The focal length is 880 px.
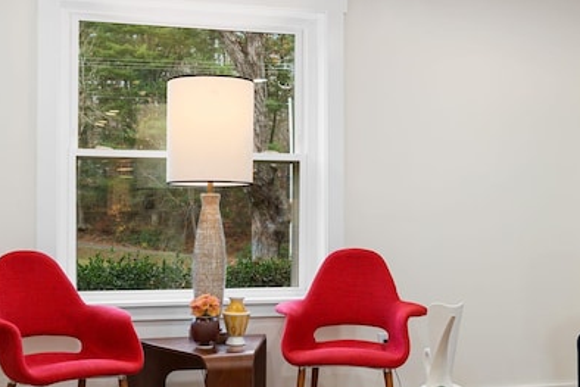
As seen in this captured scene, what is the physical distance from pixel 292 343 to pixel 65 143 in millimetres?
1475

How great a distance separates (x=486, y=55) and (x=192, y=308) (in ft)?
7.23

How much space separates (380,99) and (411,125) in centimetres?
23

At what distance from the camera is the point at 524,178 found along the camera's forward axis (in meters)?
4.96

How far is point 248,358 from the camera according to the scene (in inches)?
145

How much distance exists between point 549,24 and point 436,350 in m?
2.91

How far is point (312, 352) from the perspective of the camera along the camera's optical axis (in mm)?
3987

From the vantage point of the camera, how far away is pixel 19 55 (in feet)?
13.6

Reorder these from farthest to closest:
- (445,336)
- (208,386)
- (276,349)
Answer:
(276,349) → (208,386) → (445,336)

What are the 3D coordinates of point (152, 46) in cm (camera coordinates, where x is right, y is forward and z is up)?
(-70, 453, 75)

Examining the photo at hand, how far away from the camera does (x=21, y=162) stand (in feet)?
13.6

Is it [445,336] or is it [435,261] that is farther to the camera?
[435,261]

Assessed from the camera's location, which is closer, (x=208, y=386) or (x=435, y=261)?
(x=208, y=386)

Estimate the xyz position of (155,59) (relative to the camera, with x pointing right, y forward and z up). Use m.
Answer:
(-0.69, 4.54, 0.68)

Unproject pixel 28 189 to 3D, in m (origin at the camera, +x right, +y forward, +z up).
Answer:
(-1.23, 4.14, 0.02)

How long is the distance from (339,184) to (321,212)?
18cm

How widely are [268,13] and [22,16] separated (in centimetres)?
122

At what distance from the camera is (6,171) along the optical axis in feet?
13.5

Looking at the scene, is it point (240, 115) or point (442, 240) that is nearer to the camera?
point (240, 115)

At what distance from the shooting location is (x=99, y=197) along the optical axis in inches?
174

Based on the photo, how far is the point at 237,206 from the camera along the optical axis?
4674 mm

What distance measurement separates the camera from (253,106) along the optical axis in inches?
177

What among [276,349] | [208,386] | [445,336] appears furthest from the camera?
[276,349]
